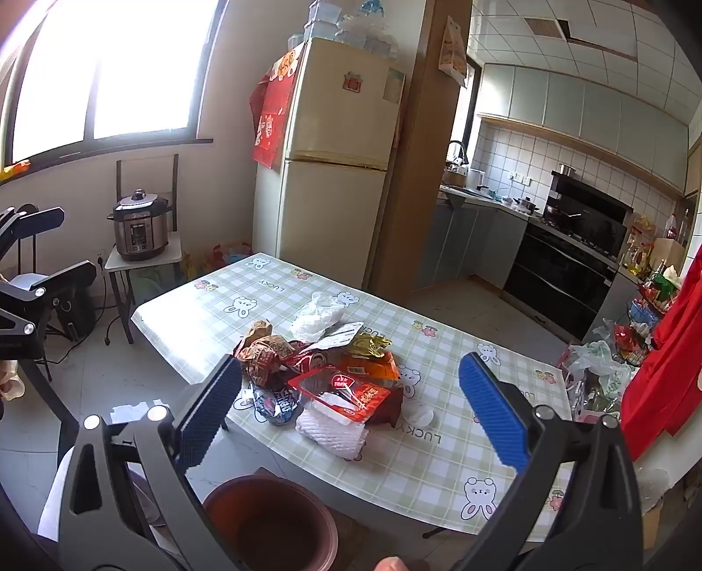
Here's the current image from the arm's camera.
### How much distance separates the camera from pixel (448,257)?
~1915 mm

### Pixel (259,227): more than 900 mm from the lens or not?
yes

### distance from camera to pixel (176,106)?
~1033 mm

### I want to know how far pixel (448,257) is from pixel (196,124).
~1877 mm

### From this vantage point, how far off is pixel (218,377)?
~89 mm

### By how much does the camera's distance to pixel (207,235) exceed its distance to pixel (306,256)?
~282 mm

